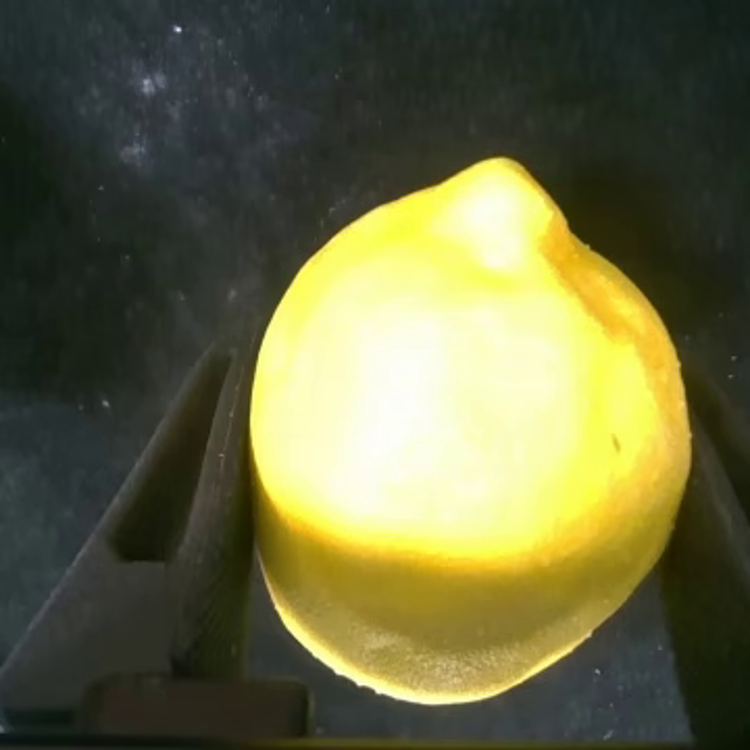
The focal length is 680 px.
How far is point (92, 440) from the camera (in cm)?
14.8
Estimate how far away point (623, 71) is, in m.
0.103
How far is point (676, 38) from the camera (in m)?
0.100
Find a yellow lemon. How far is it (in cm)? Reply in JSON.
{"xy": [469, 423], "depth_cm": 8.1}
